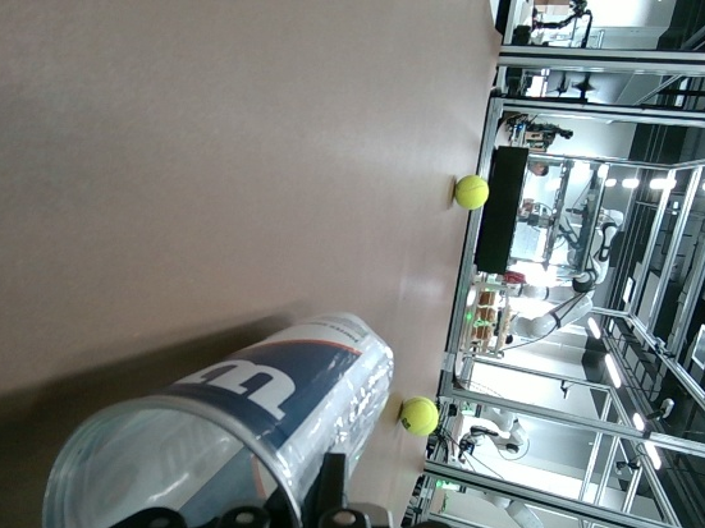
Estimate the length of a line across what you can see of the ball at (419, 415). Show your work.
True size: about 6.7 cm
Endpoints: (419, 396), (419, 435)
Size in the image = 435 - 396 = 39 px
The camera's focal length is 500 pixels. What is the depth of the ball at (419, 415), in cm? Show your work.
Depth = focal length * true size / size in the image = 500 * 6.7 / 39 = 85.9 cm
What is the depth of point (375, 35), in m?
0.371
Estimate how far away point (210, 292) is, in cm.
22.3
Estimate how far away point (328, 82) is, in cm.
30.4
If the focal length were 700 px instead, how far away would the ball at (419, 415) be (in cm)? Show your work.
Depth = focal length * true size / size in the image = 700 * 6.7 / 39 = 120.3 cm
